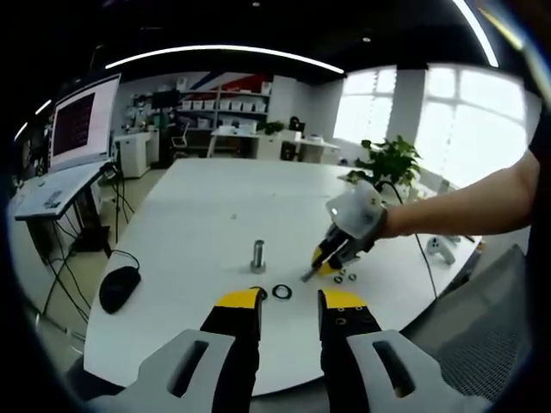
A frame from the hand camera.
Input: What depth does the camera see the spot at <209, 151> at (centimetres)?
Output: Somewhere near 291.0 cm.
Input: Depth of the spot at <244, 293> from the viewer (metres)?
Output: About 0.097 m from the camera.
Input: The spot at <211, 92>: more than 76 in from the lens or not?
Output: Yep
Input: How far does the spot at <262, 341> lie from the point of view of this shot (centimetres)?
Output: It's 21.4 cm away.
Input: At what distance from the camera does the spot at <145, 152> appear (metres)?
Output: I'd estimate 2.547 m.
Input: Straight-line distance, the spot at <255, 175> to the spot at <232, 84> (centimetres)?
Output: roughly 509.8 cm
